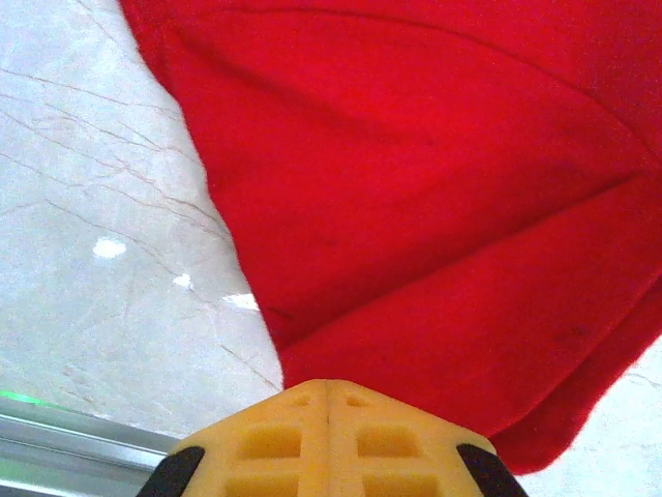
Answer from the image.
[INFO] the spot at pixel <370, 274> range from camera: 13.9 cm
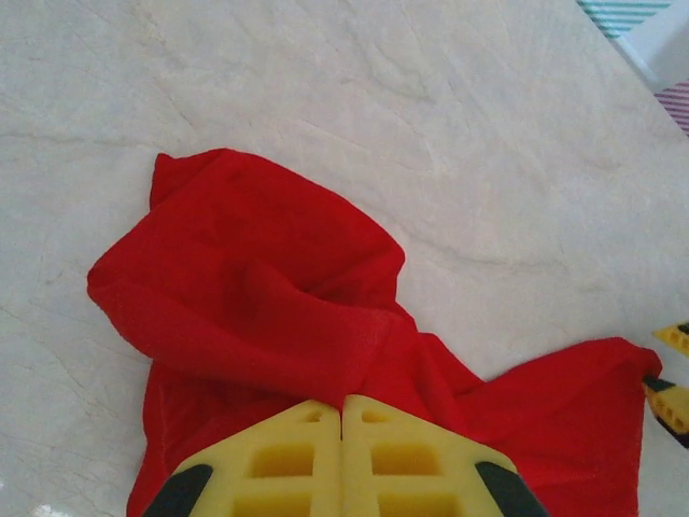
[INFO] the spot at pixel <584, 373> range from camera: 37.8 cm
